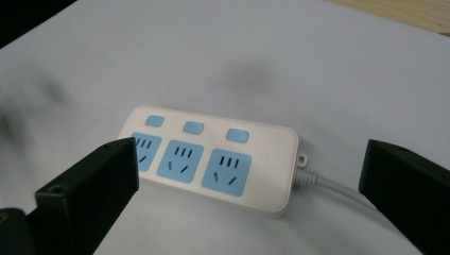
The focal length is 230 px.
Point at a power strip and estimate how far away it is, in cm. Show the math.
Location: (224, 158)
Opposite edges: (200, 194), (213, 116)
Span in pixels = √((213 - 200)² + (194 - 116)²) = 79 px
True span ≈ 6.8 cm
Distance from the camera = focal length · true span / span in pixels = 230 · 6.8 / 79 = 19.8 cm
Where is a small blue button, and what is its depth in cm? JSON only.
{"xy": [238, 135], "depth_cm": 19.1}
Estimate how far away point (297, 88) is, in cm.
23.5
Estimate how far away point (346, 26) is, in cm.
25.9
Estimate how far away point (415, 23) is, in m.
0.238
